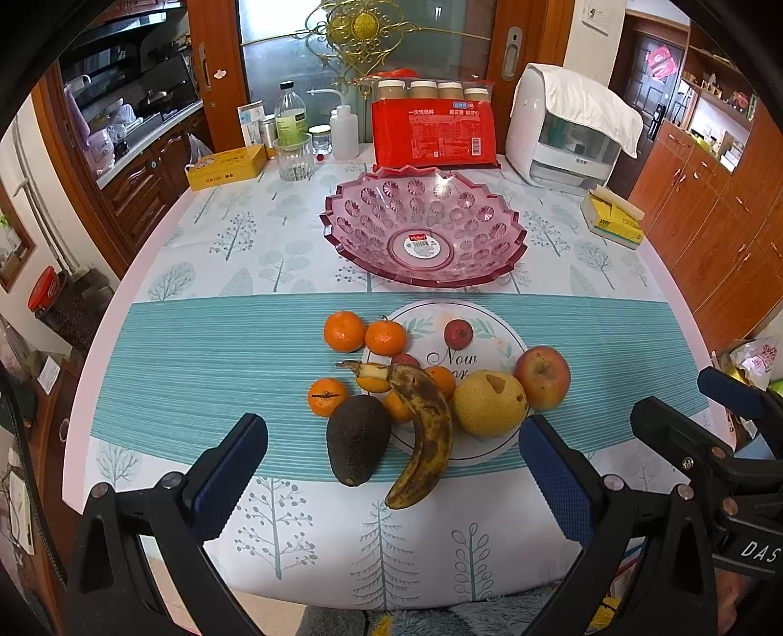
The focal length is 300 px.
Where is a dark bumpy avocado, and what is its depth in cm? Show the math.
Position in the image: (360, 424)
Opposite edges: (327, 424), (382, 453)
Span in the image = sqrt((382 - 327)^2 + (453 - 424)^2) = 62 px
Real span ≈ 5.4 cm
Distance = focal length * real span / span in the image = 300 * 5.4 / 62 = 26.1 cm
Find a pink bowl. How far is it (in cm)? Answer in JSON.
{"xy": [425, 228], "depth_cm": 46.4}
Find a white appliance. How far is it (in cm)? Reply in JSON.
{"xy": [569, 129], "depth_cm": 44.5}
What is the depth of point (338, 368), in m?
0.327
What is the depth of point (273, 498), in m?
0.246
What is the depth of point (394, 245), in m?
0.437
